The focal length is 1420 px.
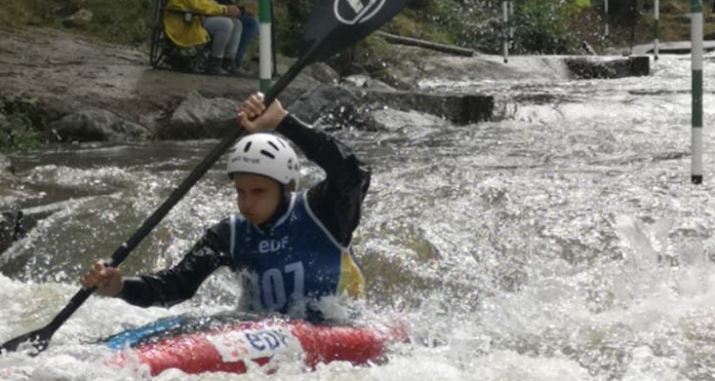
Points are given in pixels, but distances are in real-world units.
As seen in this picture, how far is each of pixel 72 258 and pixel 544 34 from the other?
14586 millimetres

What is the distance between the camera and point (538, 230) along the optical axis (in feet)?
22.4

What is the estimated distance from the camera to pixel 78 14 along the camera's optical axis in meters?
14.0

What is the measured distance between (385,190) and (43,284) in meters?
2.04

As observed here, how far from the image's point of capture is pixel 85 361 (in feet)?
14.6

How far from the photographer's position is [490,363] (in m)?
4.76

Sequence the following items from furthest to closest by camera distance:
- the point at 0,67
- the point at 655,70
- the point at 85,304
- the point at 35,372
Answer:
the point at 655,70 → the point at 0,67 → the point at 85,304 → the point at 35,372

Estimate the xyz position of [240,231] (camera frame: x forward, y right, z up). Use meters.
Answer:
(5.01, -0.41, -0.15)

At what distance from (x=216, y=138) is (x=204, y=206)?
307 centimetres

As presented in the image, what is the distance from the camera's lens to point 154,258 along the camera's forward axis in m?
6.61

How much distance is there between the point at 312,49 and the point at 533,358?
5.10 ft

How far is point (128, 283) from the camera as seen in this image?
4850mm

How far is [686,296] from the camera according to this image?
5.83m

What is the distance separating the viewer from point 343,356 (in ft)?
15.5

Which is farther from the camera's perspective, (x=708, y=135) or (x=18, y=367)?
(x=708, y=135)

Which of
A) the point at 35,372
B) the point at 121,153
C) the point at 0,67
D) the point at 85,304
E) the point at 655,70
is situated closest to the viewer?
the point at 35,372

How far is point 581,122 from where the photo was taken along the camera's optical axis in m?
11.1

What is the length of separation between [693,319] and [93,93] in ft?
20.8

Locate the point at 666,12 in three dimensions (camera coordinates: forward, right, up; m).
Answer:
(30.42, 6.53, 3.78)

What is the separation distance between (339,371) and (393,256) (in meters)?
2.03

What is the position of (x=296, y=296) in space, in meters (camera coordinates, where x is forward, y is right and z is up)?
(4.97, -0.22, -0.37)

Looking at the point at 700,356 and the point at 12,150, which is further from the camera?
the point at 12,150

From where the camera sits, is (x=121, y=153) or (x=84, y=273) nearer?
(x=84, y=273)
